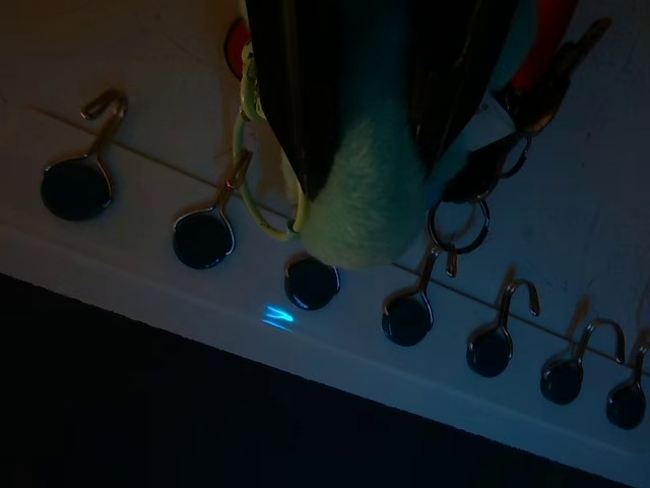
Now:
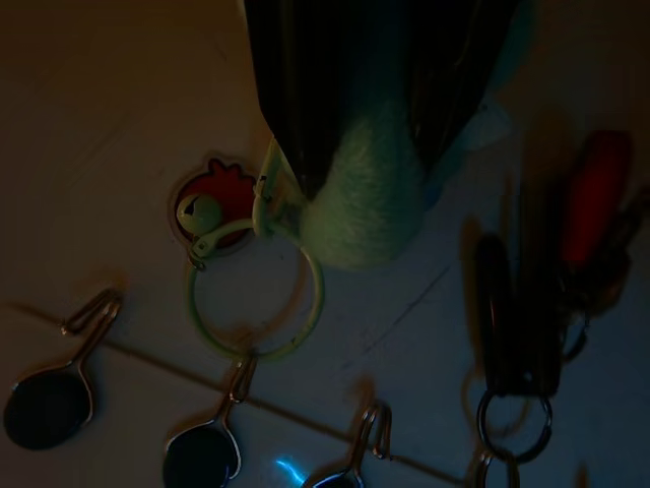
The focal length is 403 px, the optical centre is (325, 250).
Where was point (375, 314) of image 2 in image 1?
hidden
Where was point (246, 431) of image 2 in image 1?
[239, 220]
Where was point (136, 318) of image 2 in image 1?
[142, 119]
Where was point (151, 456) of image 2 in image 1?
[163, 236]
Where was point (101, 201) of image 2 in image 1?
[99, 6]
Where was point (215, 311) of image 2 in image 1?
[210, 117]
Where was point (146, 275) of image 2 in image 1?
[148, 80]
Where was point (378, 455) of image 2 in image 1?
hidden
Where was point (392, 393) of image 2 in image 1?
hidden
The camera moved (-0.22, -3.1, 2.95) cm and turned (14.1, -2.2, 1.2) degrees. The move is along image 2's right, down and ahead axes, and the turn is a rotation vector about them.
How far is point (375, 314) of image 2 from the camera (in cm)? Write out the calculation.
Same point in image 1: hidden, so can't triangulate
Depth ≈ 14.1 cm
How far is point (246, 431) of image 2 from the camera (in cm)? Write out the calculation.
Same point in image 1: (239, 220)
Lens distortion: small
Corrected for the turn = (239, 220) rotated by (-14.1, 2.2, -1.2) degrees = (255, 321)
Disparity in y = 321 - 431 = -110 px
Pixels from centre = 321 - 250 = 71 px
Depth = (focal length × move down - pixels from centre × move ahead) / disparity = (403 × (-3.1) - 71 × 2.95) / (-110) = (-1249.3 - 209.45) / (-110) = -1458.75 / (-110) = 13.3 cm
